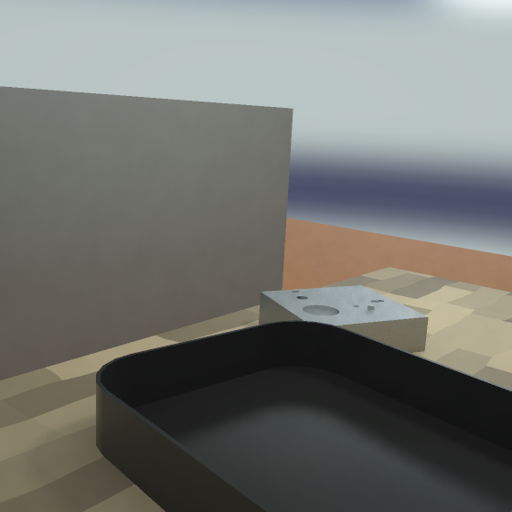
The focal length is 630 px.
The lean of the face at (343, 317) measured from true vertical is 88 degrees.
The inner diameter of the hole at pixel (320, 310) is 5.4 centimetres.
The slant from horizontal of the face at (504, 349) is 0 degrees.
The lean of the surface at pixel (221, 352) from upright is 0 degrees.
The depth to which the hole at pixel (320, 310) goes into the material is 0.4 centimetres.
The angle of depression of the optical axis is 12 degrees.
